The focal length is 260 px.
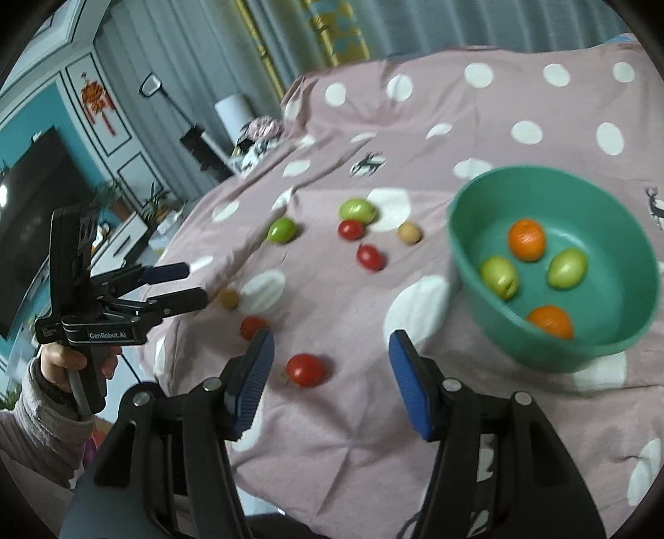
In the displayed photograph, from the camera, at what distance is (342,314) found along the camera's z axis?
24.8 centimetres

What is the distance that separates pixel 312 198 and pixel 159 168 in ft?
8.12

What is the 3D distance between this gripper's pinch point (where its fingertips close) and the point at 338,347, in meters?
0.10

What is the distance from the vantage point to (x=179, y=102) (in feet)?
4.06

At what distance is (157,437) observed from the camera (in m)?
0.05

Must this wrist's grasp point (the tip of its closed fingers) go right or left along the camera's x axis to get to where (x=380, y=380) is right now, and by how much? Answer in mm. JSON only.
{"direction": "right", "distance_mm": 30}

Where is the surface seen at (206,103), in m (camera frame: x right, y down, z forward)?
(-0.834, -1.093, 1.236)

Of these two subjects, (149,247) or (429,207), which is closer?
(429,207)

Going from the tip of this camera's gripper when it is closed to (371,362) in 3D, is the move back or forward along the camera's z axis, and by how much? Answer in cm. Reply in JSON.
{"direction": "forward", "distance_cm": 7.1}

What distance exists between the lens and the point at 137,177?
5.858ft

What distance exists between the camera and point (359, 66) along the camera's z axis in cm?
51.3

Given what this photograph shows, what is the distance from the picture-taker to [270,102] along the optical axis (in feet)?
3.76

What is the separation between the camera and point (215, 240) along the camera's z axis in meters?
0.46

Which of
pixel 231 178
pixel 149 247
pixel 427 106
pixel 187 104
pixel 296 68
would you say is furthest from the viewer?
pixel 149 247

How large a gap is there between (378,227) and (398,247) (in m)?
0.05

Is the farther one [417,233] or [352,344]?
[417,233]

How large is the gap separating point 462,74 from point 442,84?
60 mm

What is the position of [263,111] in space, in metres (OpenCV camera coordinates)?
(-0.392, -0.883, 1.171)

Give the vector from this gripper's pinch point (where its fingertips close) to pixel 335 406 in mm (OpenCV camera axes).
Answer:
(0, 63, 39)

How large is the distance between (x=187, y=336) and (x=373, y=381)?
230 millimetres

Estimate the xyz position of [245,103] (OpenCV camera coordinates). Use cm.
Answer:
(-46.8, -88.7, 107.1)

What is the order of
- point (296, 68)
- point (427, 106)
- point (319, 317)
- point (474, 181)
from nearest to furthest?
point (474, 181) < point (319, 317) < point (427, 106) < point (296, 68)

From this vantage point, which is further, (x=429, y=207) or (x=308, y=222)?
(x=308, y=222)

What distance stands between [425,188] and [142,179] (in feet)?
8.58

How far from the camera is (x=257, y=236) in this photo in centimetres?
36.5

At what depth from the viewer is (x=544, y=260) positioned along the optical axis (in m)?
0.20

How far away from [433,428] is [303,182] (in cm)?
42.7
